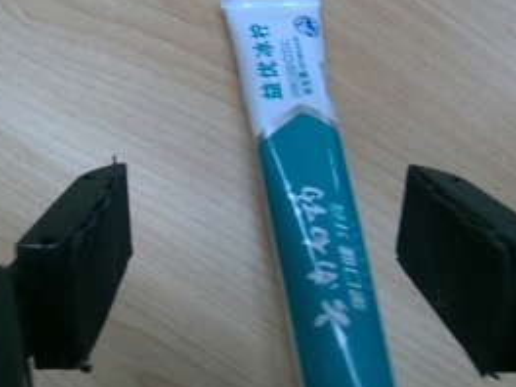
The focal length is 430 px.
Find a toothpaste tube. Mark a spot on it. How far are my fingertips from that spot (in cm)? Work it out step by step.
Where the fingertips would meet: at (261, 188), depth: about 11.2 cm
Toothpaste tube: at (272, 22), depth: about 18.3 cm
Forward = object depth - fingertip depth = 18.3 - 11.2 = 7.1 cm
Right of the fingertips: about 1.0 cm
Down from the fingertips: about -6.7 cm
Distance = sqrt(forward^2 + right^2 + down^2) = sqrt(7.1^2 + 1.0^2 + (-6.7)^2) = 9.8 cm
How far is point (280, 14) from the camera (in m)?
0.186
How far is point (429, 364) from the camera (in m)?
0.158
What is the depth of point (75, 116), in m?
0.172
